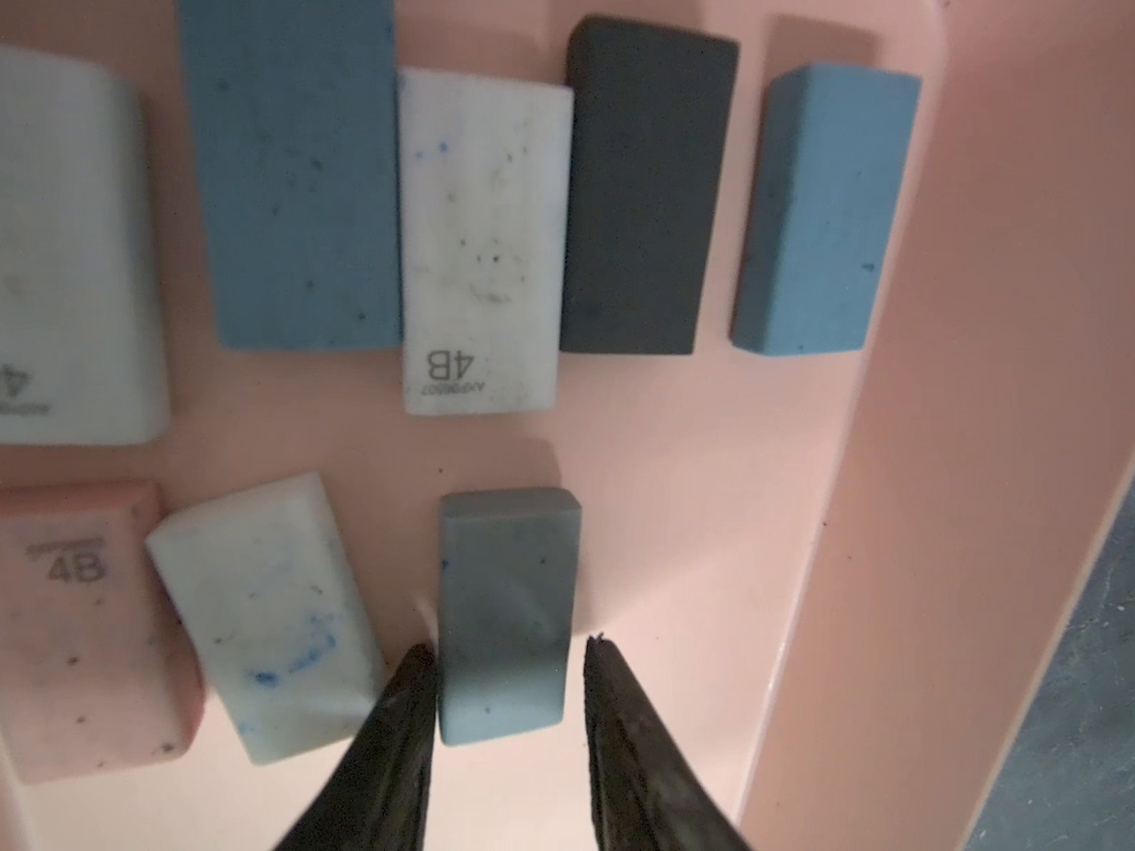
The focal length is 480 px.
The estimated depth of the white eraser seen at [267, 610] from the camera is 3.0 inches.
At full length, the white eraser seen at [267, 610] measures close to 1.8 inches.
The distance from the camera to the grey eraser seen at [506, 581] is 3.1 inches.
